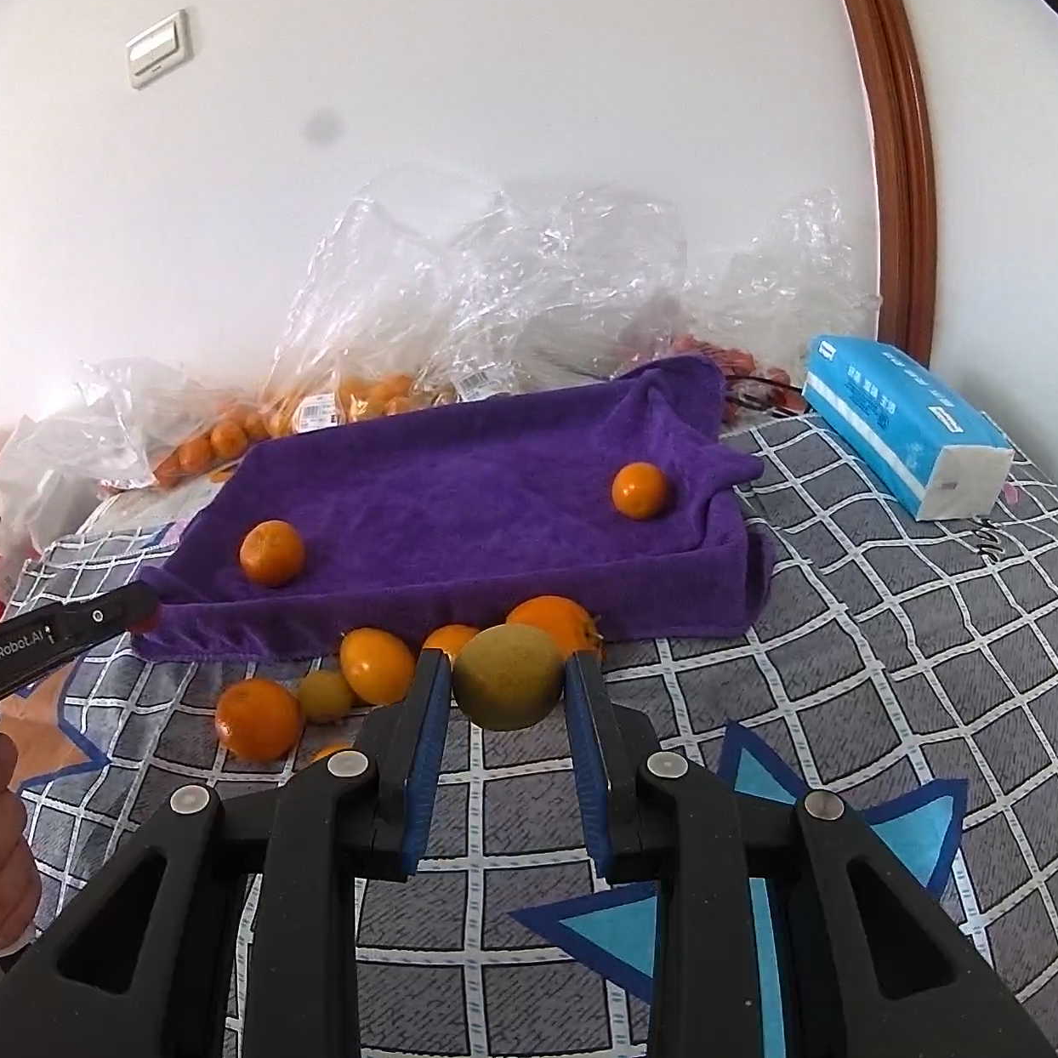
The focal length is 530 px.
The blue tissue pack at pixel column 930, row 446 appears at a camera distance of 22 centimeters.
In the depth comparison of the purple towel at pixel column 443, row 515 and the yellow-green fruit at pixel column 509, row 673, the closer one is the yellow-green fruit.
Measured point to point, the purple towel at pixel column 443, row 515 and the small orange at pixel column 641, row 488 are 12 centimeters apart.
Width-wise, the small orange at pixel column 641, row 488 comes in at 3 centimeters.
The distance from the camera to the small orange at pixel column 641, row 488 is 28 centimeters.
